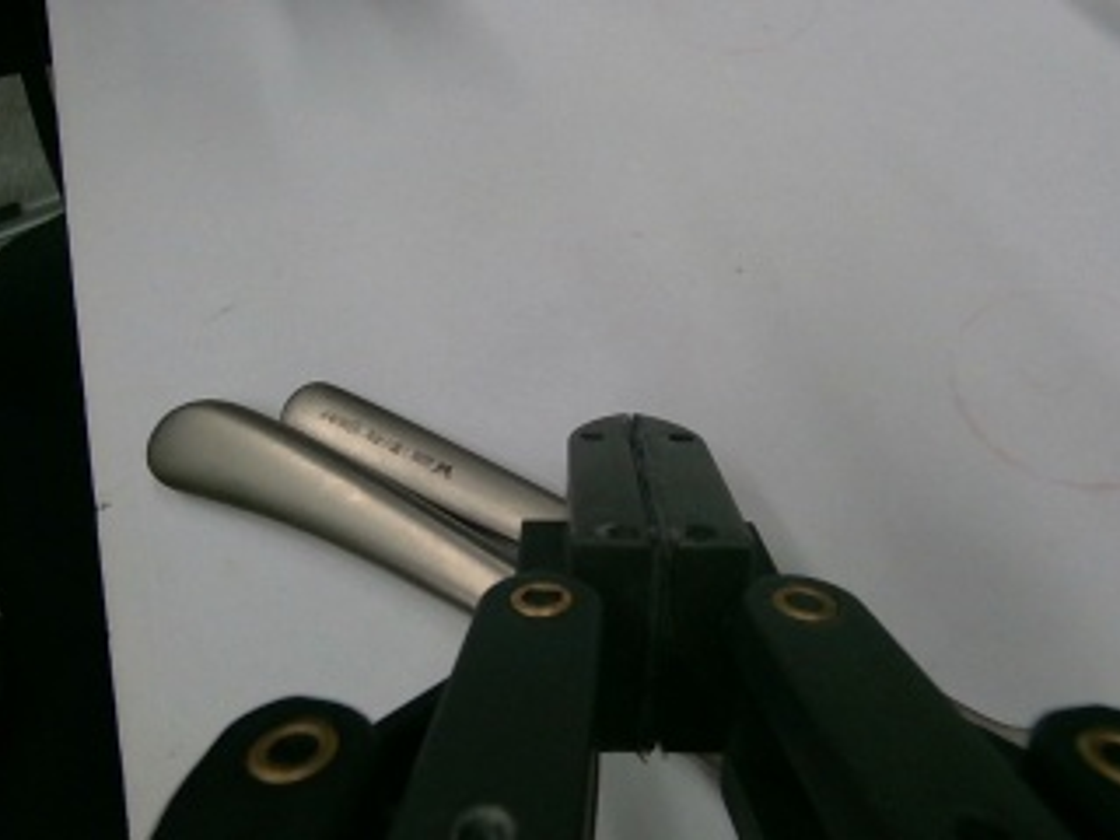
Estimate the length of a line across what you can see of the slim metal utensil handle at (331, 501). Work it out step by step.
Actual size ≈ 1.3 cm
Edges: (318, 534), (347, 463)
Size in the image = √((347 − 318)² + (534 − 463)²) = 77 px
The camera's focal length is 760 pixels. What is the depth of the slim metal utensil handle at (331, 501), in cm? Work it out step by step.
Distance from the camera = focal length × actual size ÷ size in the image = 760 × 1.3 ÷ 77 = 12.8 cm
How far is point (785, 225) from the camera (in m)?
0.152
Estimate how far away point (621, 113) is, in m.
0.173
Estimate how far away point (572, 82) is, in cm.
18.1
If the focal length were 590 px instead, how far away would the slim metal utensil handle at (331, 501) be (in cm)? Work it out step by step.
Distance from the camera = focal length × actual size ÷ size in the image = 590 × 1.3 ÷ 77 = 10.0 cm
